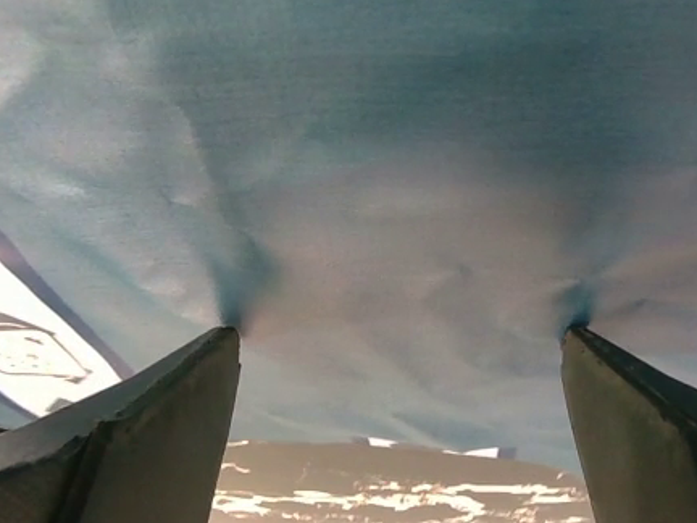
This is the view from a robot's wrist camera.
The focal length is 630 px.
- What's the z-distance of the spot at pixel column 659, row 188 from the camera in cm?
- Around 10.1 cm.
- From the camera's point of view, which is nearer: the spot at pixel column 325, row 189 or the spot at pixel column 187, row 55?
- The spot at pixel column 187, row 55.
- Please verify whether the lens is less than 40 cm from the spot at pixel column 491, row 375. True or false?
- True.
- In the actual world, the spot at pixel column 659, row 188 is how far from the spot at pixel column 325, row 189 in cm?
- Around 5.7 cm.
